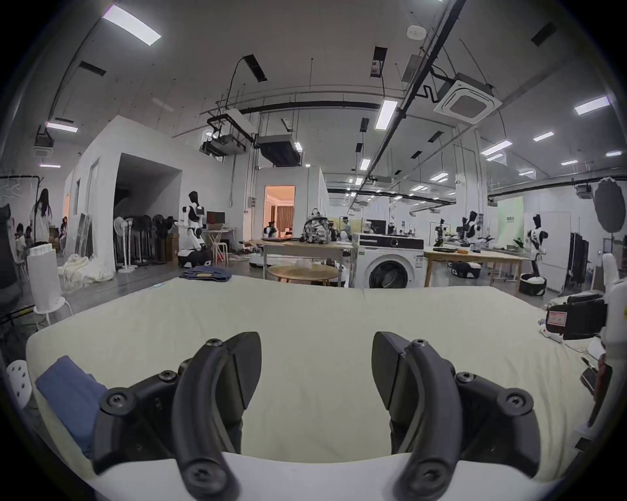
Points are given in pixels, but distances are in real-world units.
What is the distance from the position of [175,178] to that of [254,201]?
3.041 metres

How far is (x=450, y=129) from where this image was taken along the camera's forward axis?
486.4cm

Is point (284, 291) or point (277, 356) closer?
point (277, 356)

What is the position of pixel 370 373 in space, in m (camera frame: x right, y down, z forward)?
(0.127, 0.278, 0.351)

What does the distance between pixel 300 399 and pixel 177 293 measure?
0.682 m

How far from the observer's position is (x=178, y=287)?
70.8 cm

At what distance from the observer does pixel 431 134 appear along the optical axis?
225.29 inches

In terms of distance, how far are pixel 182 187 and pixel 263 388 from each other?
5.318 m

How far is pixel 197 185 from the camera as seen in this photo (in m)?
4.457

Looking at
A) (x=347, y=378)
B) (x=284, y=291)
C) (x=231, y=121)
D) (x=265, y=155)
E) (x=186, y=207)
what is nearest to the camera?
(x=347, y=378)

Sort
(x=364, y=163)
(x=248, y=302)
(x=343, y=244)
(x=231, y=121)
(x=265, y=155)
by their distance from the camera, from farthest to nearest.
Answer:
(x=364, y=163) → (x=265, y=155) → (x=231, y=121) → (x=343, y=244) → (x=248, y=302)

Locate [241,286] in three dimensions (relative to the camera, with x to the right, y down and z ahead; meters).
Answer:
(-0.358, 0.175, 0.866)

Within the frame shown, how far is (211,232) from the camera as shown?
4.380 m

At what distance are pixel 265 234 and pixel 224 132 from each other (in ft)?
12.767

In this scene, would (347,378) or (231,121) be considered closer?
(347,378)

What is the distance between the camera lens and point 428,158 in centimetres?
638.6

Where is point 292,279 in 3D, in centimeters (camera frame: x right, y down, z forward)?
(-19.5, 24.9, 164.7)

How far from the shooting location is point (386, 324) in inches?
22.95

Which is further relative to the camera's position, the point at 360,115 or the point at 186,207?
the point at 360,115

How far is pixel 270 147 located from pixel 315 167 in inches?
75.24

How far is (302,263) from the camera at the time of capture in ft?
6.676

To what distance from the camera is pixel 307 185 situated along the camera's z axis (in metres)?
6.311

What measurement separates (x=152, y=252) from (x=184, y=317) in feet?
15.922
